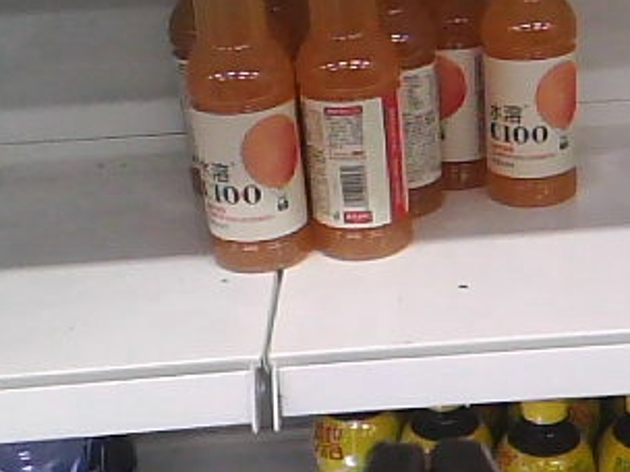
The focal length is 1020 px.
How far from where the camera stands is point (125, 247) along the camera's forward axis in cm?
70.0

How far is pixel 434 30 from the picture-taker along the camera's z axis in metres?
0.686

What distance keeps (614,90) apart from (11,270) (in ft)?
1.585

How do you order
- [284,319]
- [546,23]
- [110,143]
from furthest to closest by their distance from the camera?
[110,143] > [546,23] > [284,319]

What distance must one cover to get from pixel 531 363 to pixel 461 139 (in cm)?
22.9

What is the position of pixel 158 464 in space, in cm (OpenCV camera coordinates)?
(-14.4, 21.2, 96.5)

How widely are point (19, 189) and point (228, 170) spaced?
259 mm

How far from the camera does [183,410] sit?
0.555m

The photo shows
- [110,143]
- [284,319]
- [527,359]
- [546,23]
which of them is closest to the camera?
[527,359]

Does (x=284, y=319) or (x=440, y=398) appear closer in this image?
(x=440, y=398)

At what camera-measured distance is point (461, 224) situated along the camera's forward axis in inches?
26.88

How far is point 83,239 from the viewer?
0.716m

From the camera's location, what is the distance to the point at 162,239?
2.311 ft

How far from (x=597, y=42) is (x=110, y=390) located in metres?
0.486

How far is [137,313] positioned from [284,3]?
0.206 meters

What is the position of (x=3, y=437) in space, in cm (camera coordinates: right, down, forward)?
(-16.3, 10.7, 56.2)

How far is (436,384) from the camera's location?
54.5cm

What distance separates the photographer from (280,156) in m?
0.619

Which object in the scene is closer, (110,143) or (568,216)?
(568,216)

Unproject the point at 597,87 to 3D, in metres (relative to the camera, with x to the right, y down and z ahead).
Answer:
(0.231, -0.122, 0.828)

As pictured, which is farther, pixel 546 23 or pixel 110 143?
pixel 110 143

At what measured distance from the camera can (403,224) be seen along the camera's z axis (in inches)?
25.65
